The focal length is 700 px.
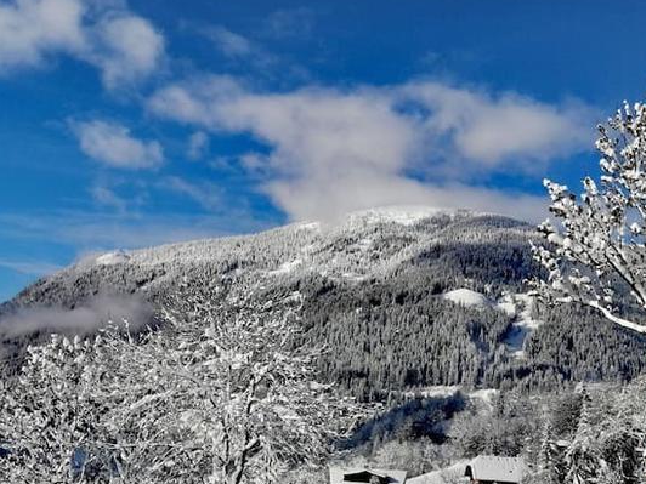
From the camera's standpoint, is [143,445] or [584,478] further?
[584,478]

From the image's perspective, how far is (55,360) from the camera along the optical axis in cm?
1714

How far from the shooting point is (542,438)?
7534 cm

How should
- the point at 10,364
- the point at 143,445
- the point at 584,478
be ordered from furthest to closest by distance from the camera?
the point at 584,478
the point at 10,364
the point at 143,445

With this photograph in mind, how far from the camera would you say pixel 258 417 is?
16469 mm

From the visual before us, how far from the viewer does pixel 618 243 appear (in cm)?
1436

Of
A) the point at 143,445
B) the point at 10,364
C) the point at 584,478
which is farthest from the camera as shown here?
the point at 584,478

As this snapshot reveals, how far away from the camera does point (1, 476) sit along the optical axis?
16.4m

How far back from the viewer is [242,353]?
650 inches

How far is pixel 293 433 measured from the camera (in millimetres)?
16383

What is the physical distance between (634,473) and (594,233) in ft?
197

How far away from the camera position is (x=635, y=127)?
46.9 ft

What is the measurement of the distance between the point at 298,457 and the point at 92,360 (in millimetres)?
5825

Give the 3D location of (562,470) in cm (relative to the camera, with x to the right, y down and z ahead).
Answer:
(2390, 2297, 7037)

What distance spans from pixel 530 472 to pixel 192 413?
7003 cm

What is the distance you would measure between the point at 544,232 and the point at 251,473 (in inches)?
351

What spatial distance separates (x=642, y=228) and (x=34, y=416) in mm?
14201

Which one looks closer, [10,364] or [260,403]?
[260,403]

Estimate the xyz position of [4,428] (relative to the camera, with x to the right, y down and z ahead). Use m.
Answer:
(-7.79, 4.57, 16.27)

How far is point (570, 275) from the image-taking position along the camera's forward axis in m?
14.7

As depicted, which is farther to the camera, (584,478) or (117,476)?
(584,478)

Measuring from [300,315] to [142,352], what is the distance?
13.6 ft

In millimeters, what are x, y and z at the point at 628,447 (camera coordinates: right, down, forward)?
(27934, 18969, 65126)
